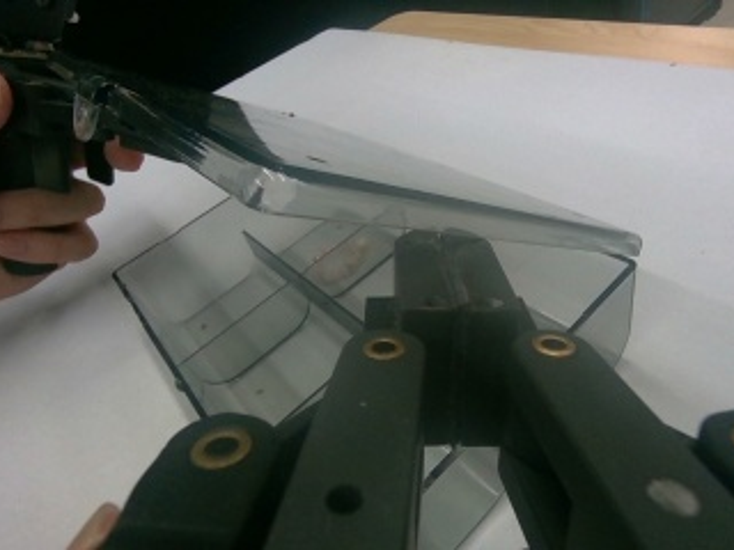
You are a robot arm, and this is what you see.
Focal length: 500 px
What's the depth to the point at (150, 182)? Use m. 0.416 meters
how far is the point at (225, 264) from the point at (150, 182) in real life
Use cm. 19.7 centimeters
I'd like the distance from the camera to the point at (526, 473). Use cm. 7.1 centimeters
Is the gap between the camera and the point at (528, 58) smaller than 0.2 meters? No
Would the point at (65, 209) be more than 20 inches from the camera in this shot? No
